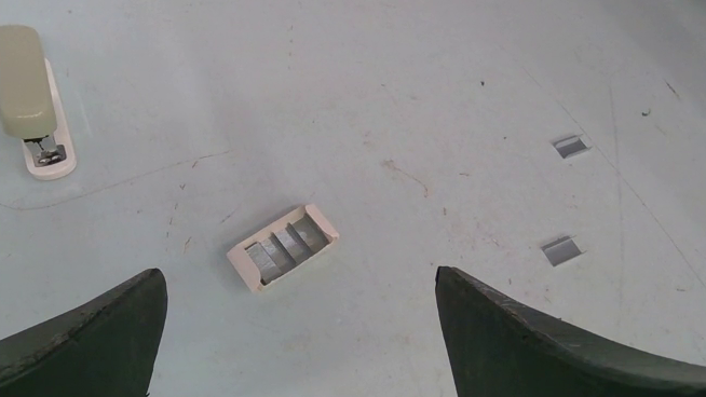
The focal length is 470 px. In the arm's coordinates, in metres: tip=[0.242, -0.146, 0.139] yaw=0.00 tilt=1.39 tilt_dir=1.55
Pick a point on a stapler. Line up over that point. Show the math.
Stapler: pixel (31, 113)
Going straight down, the gripper lands at: (279, 366)
Error right in the image ~ -0.145 m
Error up in the image ~ 0.125 m
Image right, in the arm's axes = (cos(yaw), sin(yaw)) = (cos(0.00), sin(0.00)) = (1.000, 0.000)
Image up, in the arm's axes = (-sin(yaw), cos(yaw)) = (0.000, 1.000)
Move = error right * image right + error up * image up = -0.145 * (1.000, 0.000) + 0.125 * (0.000, 1.000) = (-0.145, 0.125) m
Goal = tip + move = (0.242, -0.146) + (-0.145, 0.125) = (0.097, -0.021) m
Length of the move = sqrt((-0.145)**2 + 0.125**2) = 0.191 m
Lined up already (within 0.02 m)? 0.191 >= 0.02, so no
